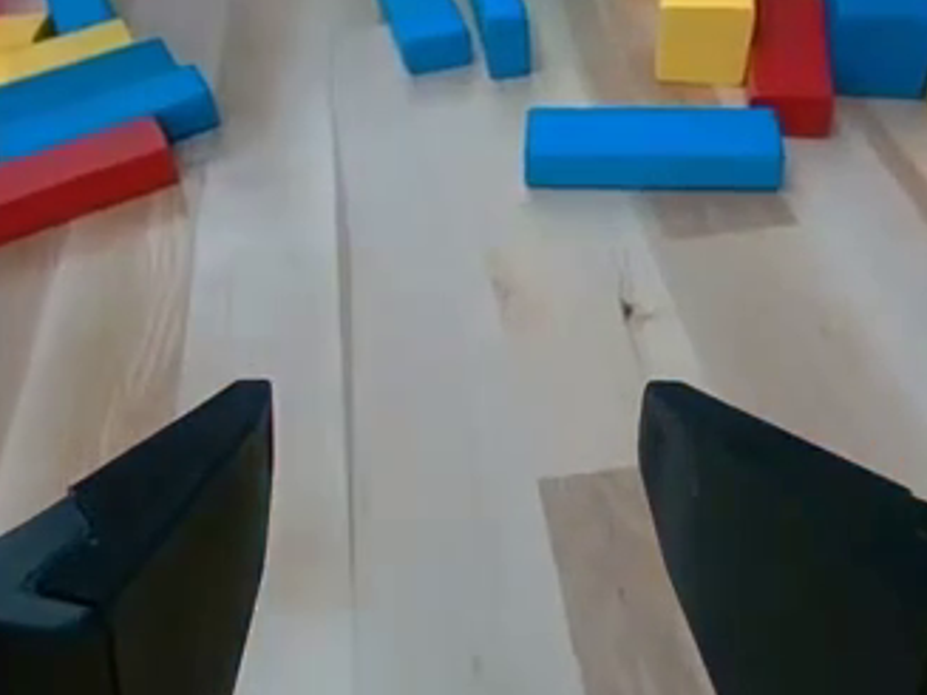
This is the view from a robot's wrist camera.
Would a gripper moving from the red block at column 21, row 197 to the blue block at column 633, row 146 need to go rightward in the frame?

Yes.

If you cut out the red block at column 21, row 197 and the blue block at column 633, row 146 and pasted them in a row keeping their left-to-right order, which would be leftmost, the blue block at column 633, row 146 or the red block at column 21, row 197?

The red block.

